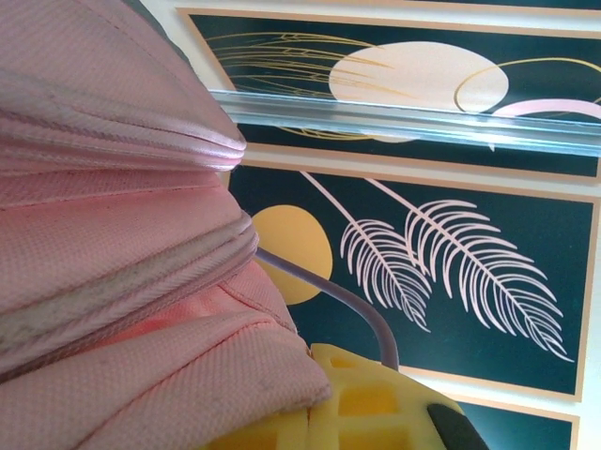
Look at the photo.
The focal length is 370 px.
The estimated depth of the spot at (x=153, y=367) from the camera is 6.2 cm.
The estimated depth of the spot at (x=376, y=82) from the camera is 53.9 cm.
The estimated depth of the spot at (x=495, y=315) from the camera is 60.5 cm.
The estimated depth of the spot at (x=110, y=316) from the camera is 6.7 cm.
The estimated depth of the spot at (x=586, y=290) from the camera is 59.0 cm.
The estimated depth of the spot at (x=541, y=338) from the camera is 59.3 cm.
